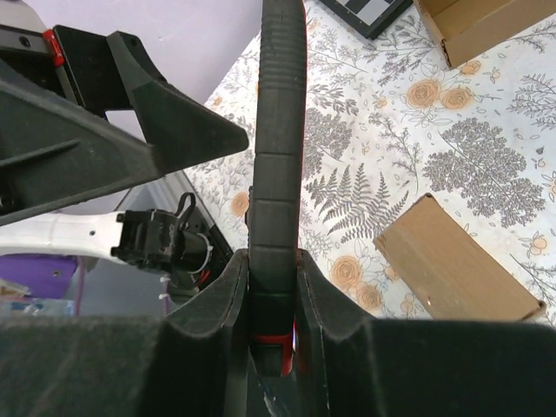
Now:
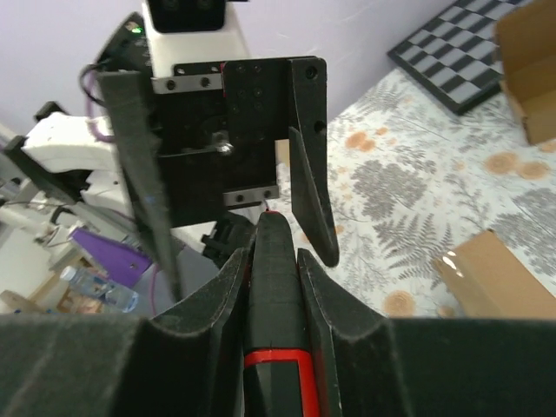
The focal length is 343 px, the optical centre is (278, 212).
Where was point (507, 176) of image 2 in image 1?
[433, 109]
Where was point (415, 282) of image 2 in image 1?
[358, 244]
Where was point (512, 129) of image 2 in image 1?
[430, 49]
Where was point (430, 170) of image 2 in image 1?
[352, 111]
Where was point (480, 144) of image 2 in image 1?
[400, 73]
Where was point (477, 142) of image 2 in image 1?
[396, 71]
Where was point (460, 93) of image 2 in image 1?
[370, 12]
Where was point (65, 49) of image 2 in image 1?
out of view
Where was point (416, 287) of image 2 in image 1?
[360, 250]
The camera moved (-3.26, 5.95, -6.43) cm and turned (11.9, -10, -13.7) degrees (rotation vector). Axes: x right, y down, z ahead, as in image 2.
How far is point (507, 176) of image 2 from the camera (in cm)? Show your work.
Match in image 1: (433, 109)
Lens distortion: small
With the camera's turn undone = (433, 109) rotated by (-11.9, 10, 13.7) degrees = (519, 225)
Shift in y = 225 - 176 = 49 px
Pixels from centre = 225 - 212 = 13 px
Depth = (focal length × move down - pixels from centre × move ahead) / shift = (343 × 5.95 - 13 × (-6.43)) / 49 = (2040.85 - (-83.59)) / 49 = 2124.44 / 49 = 43.4 cm
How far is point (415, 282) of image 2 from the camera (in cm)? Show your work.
Match in image 1: (358, 244)
Lens distortion: small
With the camera's turn undone = (358, 244) rotated by (-11.9, 10, 13.7) degrees = (410, 350)
Shift in y = 350 - 282 = 68 px
Pixels from centre = 350 - 212 = 138 px
Depth = (focal length × move down - pixels from centre × move ahead) / shift = (343 × 5.95 - 138 × (-6.43)) / 68 = (2040.85 - (-887.34)) / 68 = 2928.19 / 68 = 43.1 cm
